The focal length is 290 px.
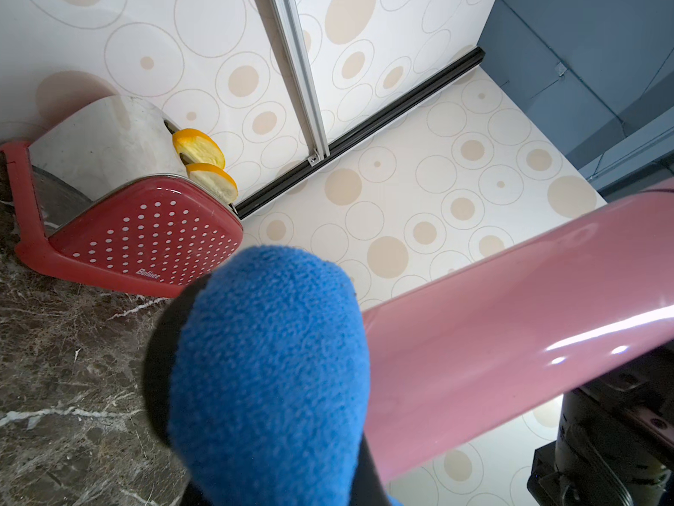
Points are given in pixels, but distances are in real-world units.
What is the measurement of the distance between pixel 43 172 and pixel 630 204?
1.699ft

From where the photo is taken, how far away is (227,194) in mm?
425

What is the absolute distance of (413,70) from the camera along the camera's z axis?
2.487ft

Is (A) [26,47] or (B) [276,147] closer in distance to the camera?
(A) [26,47]

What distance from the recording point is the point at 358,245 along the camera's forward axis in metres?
0.781

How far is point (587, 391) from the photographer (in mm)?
192

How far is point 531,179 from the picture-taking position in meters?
0.770

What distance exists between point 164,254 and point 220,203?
104 mm

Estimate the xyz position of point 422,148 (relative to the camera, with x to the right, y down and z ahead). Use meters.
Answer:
(0.230, -0.270, 0.814)

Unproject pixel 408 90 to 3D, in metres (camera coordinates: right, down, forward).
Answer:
(0.196, -0.423, 0.819)

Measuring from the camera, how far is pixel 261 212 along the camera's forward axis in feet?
2.709

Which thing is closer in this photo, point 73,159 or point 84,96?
point 73,159

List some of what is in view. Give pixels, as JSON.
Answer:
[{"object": "thermos", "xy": [529, 323]}, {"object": "cloth", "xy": [270, 372]}]

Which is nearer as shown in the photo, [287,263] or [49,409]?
[287,263]

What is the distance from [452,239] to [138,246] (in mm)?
682

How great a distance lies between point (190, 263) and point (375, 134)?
61.4 centimetres

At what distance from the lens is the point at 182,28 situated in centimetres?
38.8

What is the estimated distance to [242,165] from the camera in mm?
688
